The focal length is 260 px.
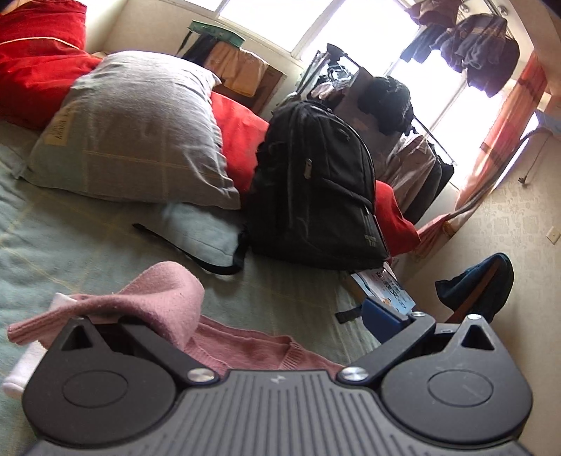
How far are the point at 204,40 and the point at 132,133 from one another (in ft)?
4.305

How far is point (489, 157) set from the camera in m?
1.340

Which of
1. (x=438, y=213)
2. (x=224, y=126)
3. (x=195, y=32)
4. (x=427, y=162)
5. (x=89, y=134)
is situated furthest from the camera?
(x=438, y=213)

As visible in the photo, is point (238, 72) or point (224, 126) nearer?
point (224, 126)

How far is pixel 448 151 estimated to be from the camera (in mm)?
2035

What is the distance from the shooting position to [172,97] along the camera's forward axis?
1.577 ft

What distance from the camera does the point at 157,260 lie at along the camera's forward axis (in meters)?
0.390

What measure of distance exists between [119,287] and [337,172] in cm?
45.9

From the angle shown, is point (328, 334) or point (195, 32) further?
point (195, 32)

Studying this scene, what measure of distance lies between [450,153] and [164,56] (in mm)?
2443

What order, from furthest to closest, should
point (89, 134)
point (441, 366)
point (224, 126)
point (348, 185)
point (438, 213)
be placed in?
point (438, 213), point (224, 126), point (348, 185), point (89, 134), point (441, 366)

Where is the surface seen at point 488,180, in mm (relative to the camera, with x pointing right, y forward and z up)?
(1538, 1420, 414)

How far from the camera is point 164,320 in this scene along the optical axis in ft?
0.311

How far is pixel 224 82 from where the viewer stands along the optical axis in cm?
134.4

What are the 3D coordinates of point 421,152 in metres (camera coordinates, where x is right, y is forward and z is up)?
(1.050, 1.630, 0.617)

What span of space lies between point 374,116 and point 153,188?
1567mm

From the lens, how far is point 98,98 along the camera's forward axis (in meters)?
0.380

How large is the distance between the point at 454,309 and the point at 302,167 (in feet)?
3.672

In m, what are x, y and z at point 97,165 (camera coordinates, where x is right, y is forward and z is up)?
(-0.318, 0.368, 0.126)

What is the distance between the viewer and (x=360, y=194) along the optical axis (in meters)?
0.567

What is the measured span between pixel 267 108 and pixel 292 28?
0.911 m

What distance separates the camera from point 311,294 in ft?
1.795
